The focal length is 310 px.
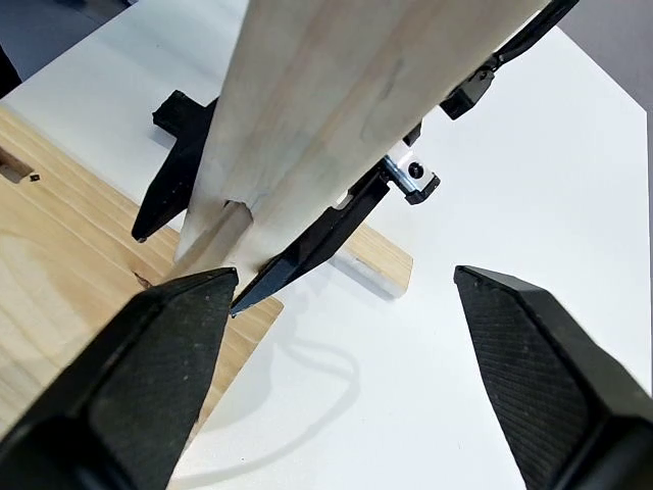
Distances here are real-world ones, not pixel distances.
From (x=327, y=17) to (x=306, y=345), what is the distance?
0.663 feet

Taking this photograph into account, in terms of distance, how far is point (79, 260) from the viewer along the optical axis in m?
0.191

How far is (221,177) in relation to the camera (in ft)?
0.356

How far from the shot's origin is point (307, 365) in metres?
0.221

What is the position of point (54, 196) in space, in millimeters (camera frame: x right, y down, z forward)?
(-183, -40, 198)

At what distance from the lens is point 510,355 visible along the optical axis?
0.077 meters

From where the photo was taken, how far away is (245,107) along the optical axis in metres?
0.081

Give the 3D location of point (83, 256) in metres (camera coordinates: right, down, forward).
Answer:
(-0.160, -0.001, 0.193)

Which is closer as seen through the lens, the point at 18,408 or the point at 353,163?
the point at 353,163

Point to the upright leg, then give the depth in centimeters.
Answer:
(348, 102), 6.7 centimeters

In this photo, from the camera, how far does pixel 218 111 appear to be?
9.1 cm

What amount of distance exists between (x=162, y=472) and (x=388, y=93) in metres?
0.099

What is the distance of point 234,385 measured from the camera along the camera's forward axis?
0.202 metres

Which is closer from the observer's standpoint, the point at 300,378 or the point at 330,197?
the point at 330,197

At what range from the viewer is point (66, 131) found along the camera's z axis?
0.215 m

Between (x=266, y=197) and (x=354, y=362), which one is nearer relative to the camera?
(x=266, y=197)

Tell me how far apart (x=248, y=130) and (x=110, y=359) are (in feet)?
0.211

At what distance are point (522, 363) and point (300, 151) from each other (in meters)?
0.077
